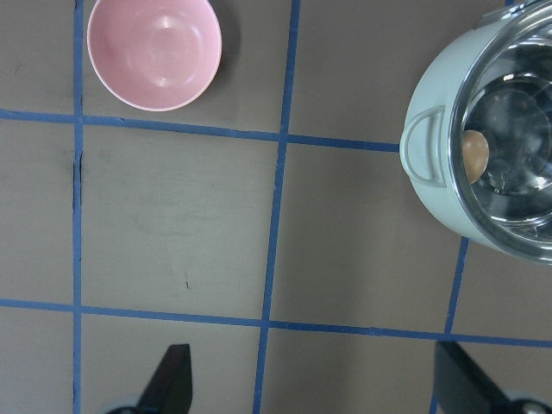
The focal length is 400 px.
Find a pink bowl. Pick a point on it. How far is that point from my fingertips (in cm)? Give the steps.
Where the fingertips would meet: at (309, 351), depth ~ 16.0 cm
Pink bowl: at (153, 49), depth ~ 44.6 cm
Ahead = object depth - fingertip depth = 44.6 - 16.0 = 28.6 cm
Right of the fingertips ~ -15.3 cm
Down from the fingertips ~ -23.4 cm
Distance = sqrt(ahead**2 + right**2 + down**2) = sqrt(28.6**2 + (-15.3)**2 + (-23.4)**2) = 40.0 cm
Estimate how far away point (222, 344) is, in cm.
52.1
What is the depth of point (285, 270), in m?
0.504
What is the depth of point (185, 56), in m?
0.448
